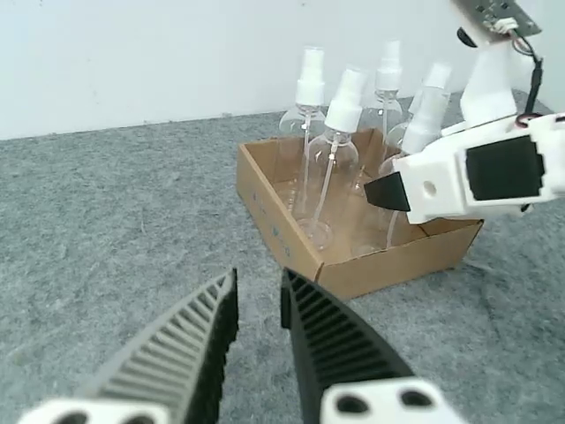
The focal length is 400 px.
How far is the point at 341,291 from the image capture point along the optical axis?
28.8 centimetres

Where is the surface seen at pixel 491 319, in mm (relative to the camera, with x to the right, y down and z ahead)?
(162, 81, 308)

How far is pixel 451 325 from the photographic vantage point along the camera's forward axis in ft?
0.982

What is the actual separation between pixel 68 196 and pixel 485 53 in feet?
1.120

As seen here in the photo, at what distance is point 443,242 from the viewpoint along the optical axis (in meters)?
0.309

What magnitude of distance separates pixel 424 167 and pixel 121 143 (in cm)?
34.4

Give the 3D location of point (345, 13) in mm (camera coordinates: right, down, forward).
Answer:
(81, -250, 501)

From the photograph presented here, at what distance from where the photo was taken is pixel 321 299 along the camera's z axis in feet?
0.364

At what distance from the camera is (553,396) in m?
0.264

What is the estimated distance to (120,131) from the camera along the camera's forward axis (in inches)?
17.89

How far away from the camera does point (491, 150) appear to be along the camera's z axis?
17.3cm

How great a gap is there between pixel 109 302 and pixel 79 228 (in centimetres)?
8.5

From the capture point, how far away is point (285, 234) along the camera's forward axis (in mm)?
297

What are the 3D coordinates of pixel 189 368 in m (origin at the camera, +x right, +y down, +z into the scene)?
(-0.019, 0.032, 0.083)

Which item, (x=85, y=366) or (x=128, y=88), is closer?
(x=85, y=366)

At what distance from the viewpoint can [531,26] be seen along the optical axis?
0.643 ft

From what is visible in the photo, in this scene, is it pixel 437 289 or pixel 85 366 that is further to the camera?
pixel 437 289

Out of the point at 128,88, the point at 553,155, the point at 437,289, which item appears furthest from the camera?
the point at 128,88

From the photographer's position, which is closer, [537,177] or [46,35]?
[537,177]

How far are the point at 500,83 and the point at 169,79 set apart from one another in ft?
1.168

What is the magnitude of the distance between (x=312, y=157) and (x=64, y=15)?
0.283 m

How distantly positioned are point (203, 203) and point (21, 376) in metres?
0.192

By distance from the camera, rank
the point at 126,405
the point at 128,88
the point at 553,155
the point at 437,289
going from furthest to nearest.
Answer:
1. the point at 128,88
2. the point at 437,289
3. the point at 553,155
4. the point at 126,405
